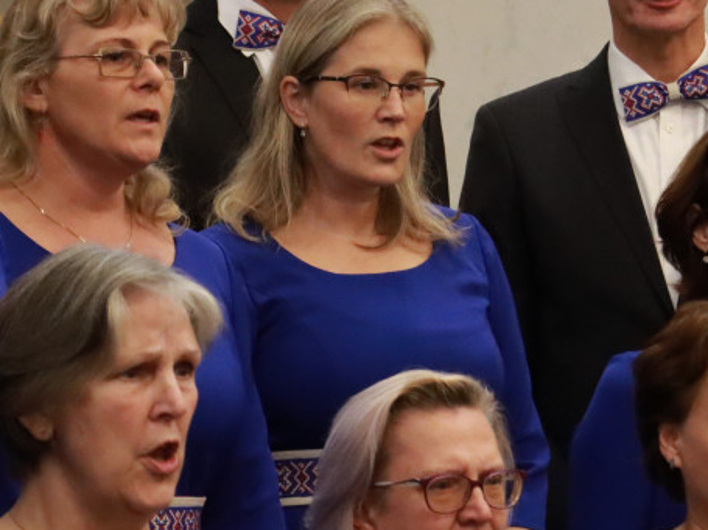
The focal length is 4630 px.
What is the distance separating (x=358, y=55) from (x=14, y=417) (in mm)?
1796

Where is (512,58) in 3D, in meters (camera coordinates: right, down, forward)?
(0.43, -0.56, 12.56)

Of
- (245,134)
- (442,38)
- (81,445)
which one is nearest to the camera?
(81,445)

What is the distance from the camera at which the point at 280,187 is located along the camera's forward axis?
7015 mm

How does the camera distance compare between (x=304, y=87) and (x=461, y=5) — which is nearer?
(x=304, y=87)

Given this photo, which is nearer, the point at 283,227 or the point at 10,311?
the point at 10,311

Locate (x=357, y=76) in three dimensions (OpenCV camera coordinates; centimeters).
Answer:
(0, -28, 690)

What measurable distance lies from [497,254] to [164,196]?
0.84m

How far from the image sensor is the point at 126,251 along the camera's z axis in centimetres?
543

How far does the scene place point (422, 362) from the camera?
22.2ft

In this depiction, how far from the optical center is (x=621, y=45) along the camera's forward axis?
839 centimetres

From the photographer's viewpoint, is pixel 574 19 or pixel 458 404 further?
pixel 574 19

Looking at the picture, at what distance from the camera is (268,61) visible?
26.1 ft

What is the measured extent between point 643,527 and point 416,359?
0.41 meters

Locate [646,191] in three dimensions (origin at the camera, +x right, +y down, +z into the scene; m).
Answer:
(0.52, -0.13, 8.18)

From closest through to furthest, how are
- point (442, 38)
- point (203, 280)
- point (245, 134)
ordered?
point (203, 280) < point (245, 134) < point (442, 38)

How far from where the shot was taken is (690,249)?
730 centimetres

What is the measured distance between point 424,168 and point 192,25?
0.70 metres

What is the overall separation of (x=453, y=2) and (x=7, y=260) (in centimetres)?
633

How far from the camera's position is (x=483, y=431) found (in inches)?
229

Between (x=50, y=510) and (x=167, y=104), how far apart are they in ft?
4.82

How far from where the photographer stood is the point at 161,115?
6.54m

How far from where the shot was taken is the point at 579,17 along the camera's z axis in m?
12.6
